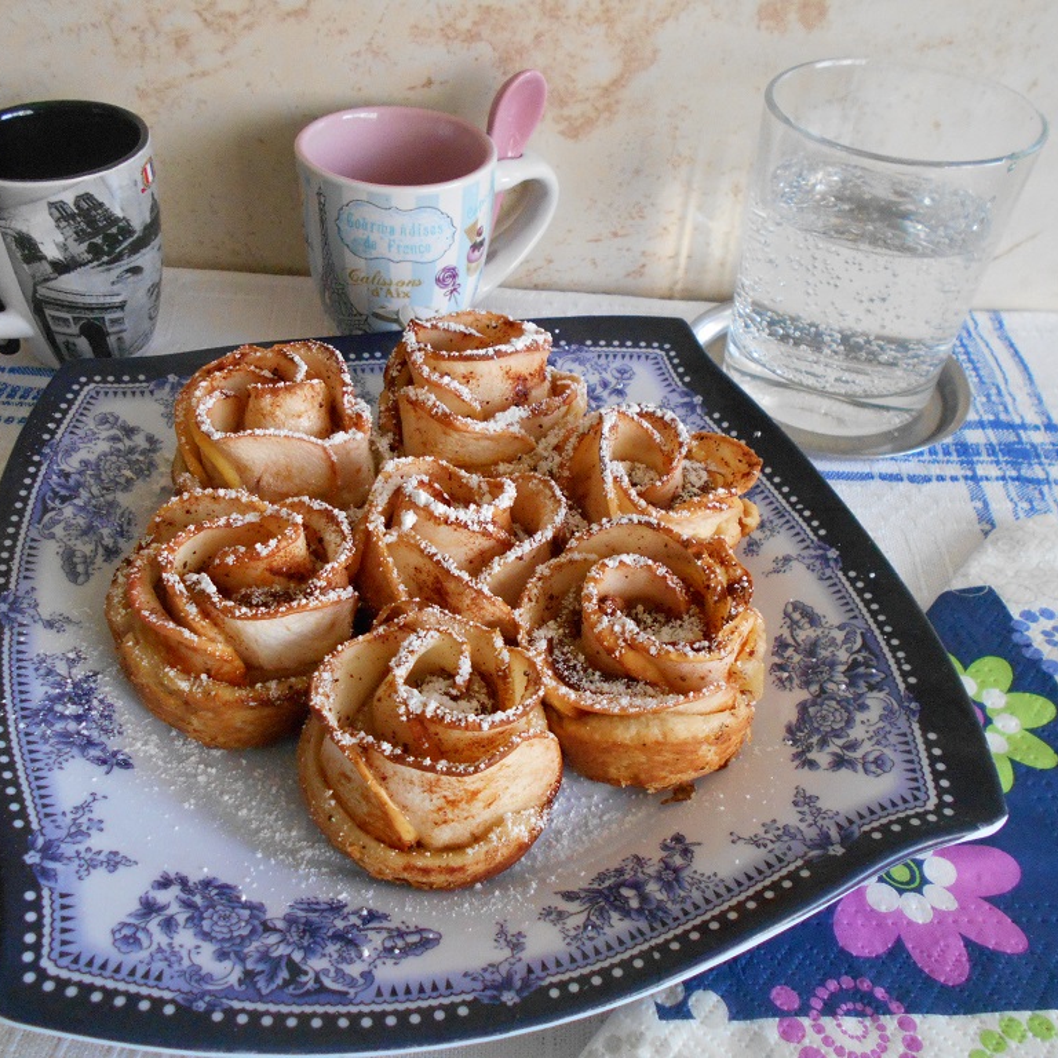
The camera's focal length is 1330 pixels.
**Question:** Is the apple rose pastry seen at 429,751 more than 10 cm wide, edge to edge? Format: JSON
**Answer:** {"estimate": false}

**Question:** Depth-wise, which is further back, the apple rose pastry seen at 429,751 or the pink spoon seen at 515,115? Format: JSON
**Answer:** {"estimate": "pink spoon"}

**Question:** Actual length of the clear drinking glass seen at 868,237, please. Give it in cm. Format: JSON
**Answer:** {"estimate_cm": 12.3}

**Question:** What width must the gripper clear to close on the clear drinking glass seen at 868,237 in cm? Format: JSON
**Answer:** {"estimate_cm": 7.9}

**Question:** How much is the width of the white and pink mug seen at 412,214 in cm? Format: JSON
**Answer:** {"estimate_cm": 8.3}

